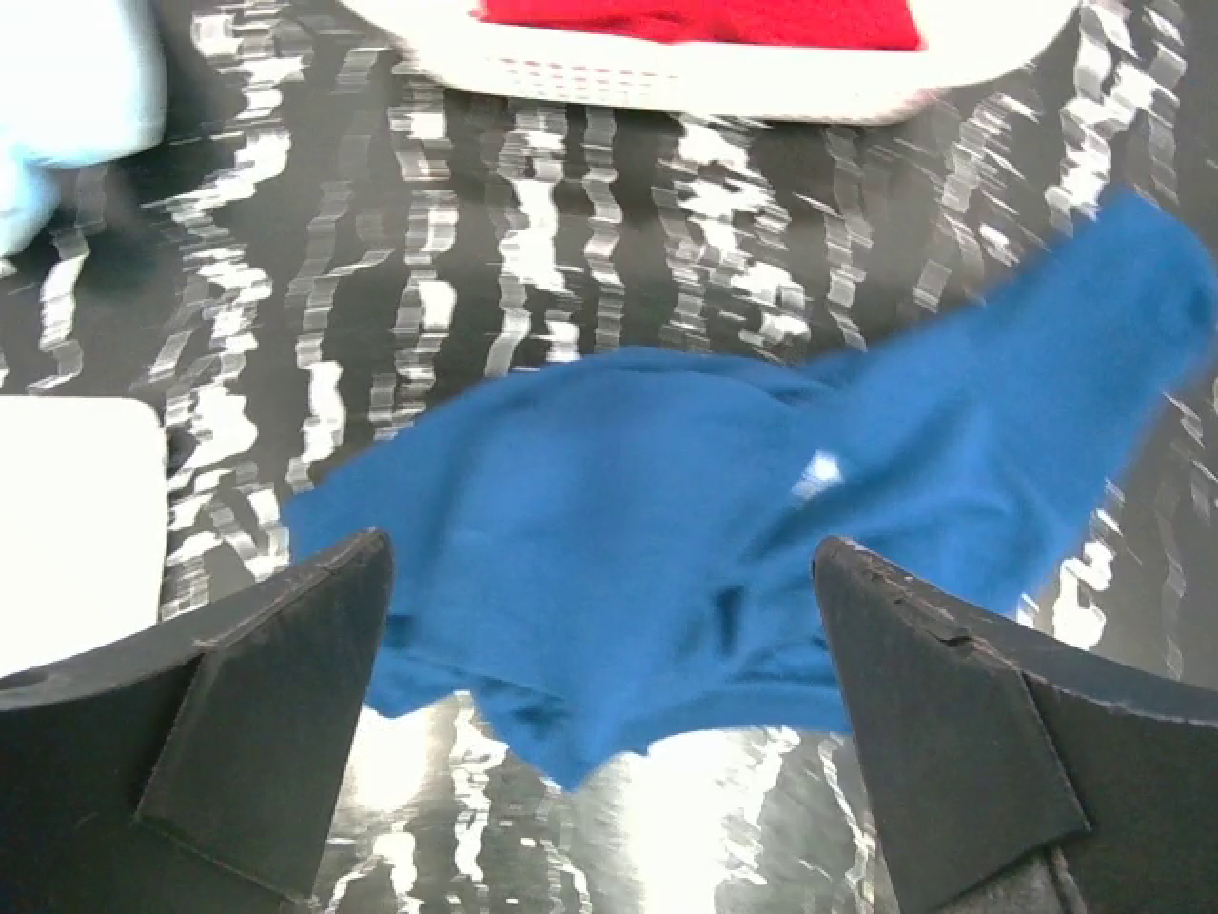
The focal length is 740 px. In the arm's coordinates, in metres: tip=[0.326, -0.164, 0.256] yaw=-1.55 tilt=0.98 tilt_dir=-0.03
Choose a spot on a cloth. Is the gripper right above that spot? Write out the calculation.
Cloth: pixel (606, 522)
Where the gripper would land: (577, 552)
Gap right in the picture ≈ 0.012 m
Gap up in the picture ≈ 0.013 m
Picture right, in the arm's axes = (cos(yaw), sin(yaw)) = (cos(-1.55), sin(-1.55)) = (0.021, -1.000)
Picture up, in the arm's axes = (-sin(yaw), cos(yaw)) = (1.000, 0.021)
Move = gap right · picture right + gap up · picture up = 0.012 · (0.021, -1.000) + 0.013 · (1.000, 0.021) = (0.013, -0.012) m
Target = tip + move = (0.326, -0.164) + (0.013, -0.012) = (0.339, -0.176) m
Length of the move = √(0.013² + (-0.012)²) = 0.018 m
Lined up (within 0.02 m)? 0.018 < 0.02, so yes
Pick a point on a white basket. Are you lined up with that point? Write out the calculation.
White basket: pixel (547, 61)
Where the gripper would land: (577, 552)
Gap right in the picture ≈ -0.018 m
Gap up in the picture ≈ 0.229 m
Picture right, in the arm's axes = (cos(yaw), sin(yaw)) = (cos(-1.55), sin(-1.55)) = (0.021, -1.000)
Picture up, in the arm's axes = (-sin(yaw), cos(yaw)) = (1.000, 0.021)
Move = gap right · picture right + gap up · picture up = -0.018 · (0.021, -1.000) + 0.229 · (1.000, 0.021) = (0.229, 0.023) m
Target = tip + move = (0.326, -0.164) + (0.229, 0.023) = (0.555, -0.141) m
Length of the move = √(0.229² + 0.023²) = 0.230 m
Lined up (within 0.02 m)? 0.230 ≥ 0.02, so no
